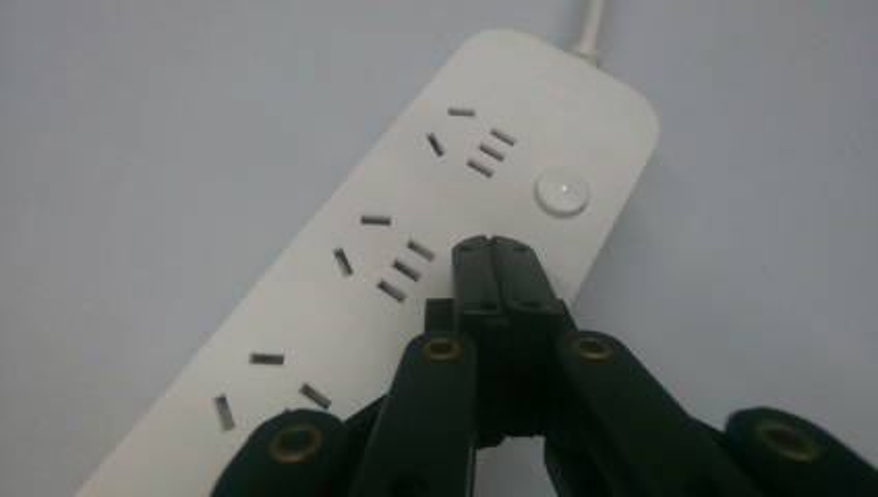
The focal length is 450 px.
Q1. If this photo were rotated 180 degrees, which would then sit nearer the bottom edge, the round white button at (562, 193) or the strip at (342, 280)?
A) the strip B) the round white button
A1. B

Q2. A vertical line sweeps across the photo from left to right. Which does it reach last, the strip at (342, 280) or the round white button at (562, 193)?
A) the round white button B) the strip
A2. A

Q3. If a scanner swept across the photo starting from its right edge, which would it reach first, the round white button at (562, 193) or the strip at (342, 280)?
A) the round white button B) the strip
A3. A

